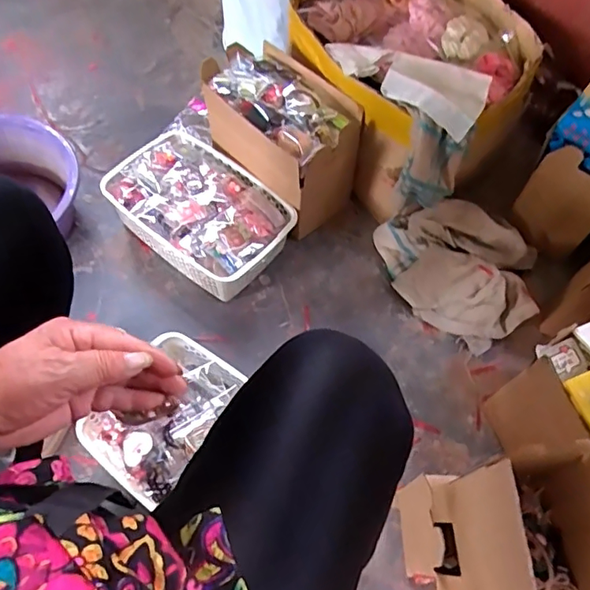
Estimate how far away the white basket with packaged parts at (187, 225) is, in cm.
89.7
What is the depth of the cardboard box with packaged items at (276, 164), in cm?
89.6
